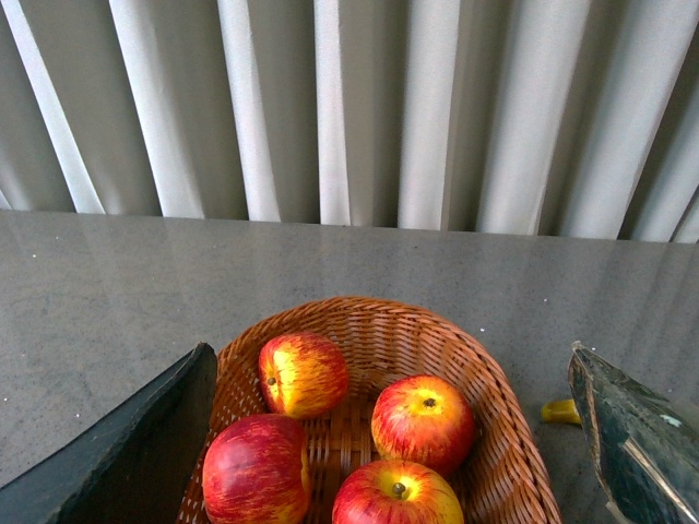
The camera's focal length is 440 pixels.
how far apart the pleated grey curtain at x=351, y=110 and the spot at x=239, y=378
Answer in a sentence. As the crow flies, the pleated grey curtain at x=351, y=110 to the spot at x=239, y=378 is 39 cm.
Give me the depth of the pleated grey curtain at x=351, y=110. Answer in a sentence. The distance between the camera and the pleated grey curtain at x=351, y=110 comes out to 58 cm.
From the camera, how far is the spot at x=127, y=37? Answer in a sentence. Along the camera's viewing axis, the spot at x=127, y=37 is 54 cm out.
For my depth test, please say which of the spot at x=381, y=334 and the spot at x=76, y=104 is the farther object. Answer in a sentence. As for the spot at x=381, y=334 and the spot at x=76, y=104, the farther away is the spot at x=76, y=104.
distance camera the spot at x=672, y=238
Answer in a sentence. The photo places the spot at x=672, y=238 at a depth of 66 cm.
Distance of the spot at x=239, y=378 from the lens? Answer in a sentence. The range from the camera to the spot at x=239, y=378 is 35 cm.
